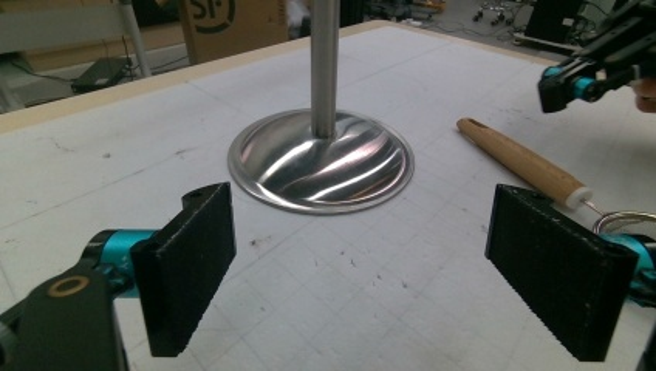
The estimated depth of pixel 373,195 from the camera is 23.3 cm.
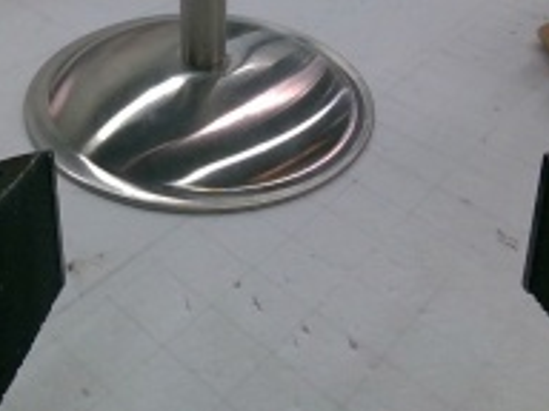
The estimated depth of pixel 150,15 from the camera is 32.3 cm.
